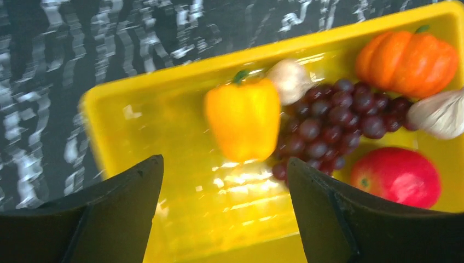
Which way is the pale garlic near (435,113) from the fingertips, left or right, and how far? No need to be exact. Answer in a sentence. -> The lateral shift required before the jaws line up with the pale garlic near (435,113) is 198 mm to the right.
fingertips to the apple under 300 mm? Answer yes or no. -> Yes.
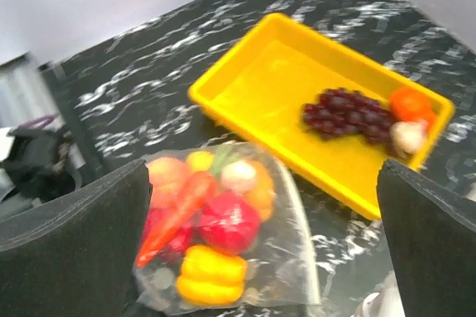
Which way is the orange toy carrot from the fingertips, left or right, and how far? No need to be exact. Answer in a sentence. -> The lateral shift required before the jaws line up with the orange toy carrot is 90 mm to the left.
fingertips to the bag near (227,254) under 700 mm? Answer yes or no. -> Yes.
